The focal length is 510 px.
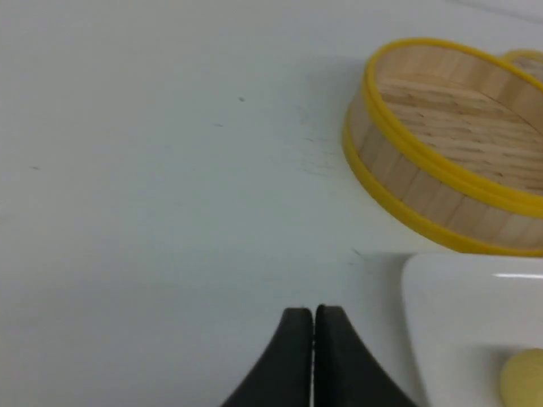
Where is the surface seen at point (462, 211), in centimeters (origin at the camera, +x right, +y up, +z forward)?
(14.3, -0.6, 37.5)

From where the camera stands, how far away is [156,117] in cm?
42.6

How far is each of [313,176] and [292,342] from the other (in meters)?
0.331

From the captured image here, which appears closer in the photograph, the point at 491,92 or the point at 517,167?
the point at 517,167

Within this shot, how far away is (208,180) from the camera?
389 millimetres

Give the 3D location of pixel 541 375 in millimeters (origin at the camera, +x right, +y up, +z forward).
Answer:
(153, -97, 283)

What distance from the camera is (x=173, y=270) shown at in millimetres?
323

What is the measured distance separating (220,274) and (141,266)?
49 millimetres

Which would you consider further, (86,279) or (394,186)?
(394,186)

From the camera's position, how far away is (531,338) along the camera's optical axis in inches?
13.54

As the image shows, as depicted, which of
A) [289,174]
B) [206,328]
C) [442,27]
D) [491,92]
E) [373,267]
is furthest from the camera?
[442,27]

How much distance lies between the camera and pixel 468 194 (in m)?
0.364

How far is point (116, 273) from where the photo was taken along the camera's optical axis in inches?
12.27

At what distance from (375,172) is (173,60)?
0.225 meters

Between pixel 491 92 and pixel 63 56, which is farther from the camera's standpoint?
pixel 491 92

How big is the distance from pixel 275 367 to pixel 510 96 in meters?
0.510

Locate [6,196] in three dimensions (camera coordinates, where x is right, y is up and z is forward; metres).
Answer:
(-0.168, 0.004, 0.334)

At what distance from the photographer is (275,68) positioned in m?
0.529

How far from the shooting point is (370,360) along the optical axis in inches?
3.50

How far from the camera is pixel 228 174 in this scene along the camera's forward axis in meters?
0.398

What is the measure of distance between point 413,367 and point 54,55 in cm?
38.5

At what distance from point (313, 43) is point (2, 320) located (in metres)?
0.441

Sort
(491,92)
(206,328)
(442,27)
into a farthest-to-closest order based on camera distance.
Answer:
(442,27) > (491,92) > (206,328)
